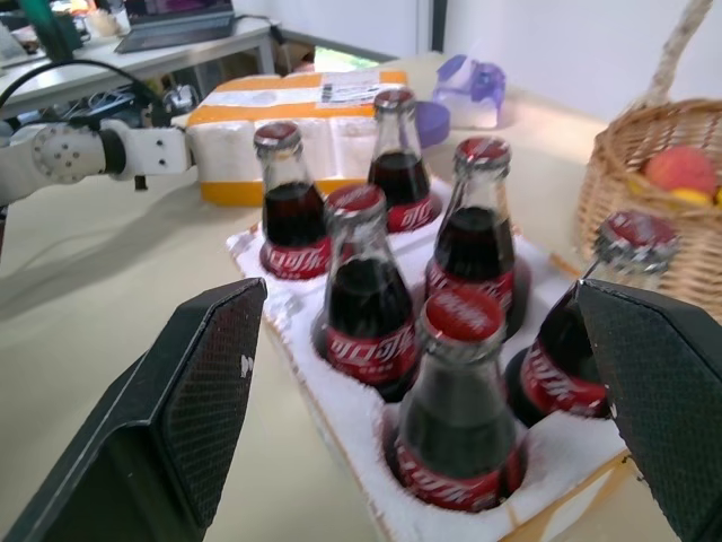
(1) Depth of the spot at pixel (701, 258) from the viewer?
Solution: 30.6 centimetres
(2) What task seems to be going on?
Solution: A robot gripper seems to be reaching for glass cola bottles held in a white foam tray.
(3) What's the length of the vector from the crate located at (361, 453) to the spot at pixel (597, 288)?
Solution: 14.1 centimetres
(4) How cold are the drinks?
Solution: I can't tell the temperature of the drinks from a photo.
(5) For this image, determine the depth of the crate located at (361, 453).
Solution: 20.0 centimetres
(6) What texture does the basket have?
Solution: A woven wicker texture.
(7) Are the camera and the spot at pixel (568, 239) more than 20 centimetres apart? Answer yes or no.
Solution: yes
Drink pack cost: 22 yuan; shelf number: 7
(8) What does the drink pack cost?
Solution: 22 yuan
